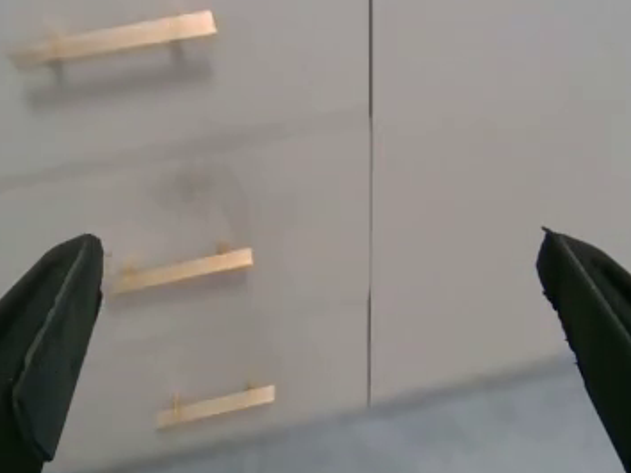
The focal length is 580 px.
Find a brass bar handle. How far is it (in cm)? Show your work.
Position in the image: (189, 25)
Edges: (11, 58), (214, 22)
Size in pixels = sqrt((214 - 11)^2 + (58 - 22)^2) = 206 px
Physical size: about 15.1 cm
Depth = focal length * physical size / size in pixels = 580 * 15.1 / 206 = 42.5 cm
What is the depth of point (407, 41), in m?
0.492
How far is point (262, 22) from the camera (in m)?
0.450
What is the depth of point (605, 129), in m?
0.613
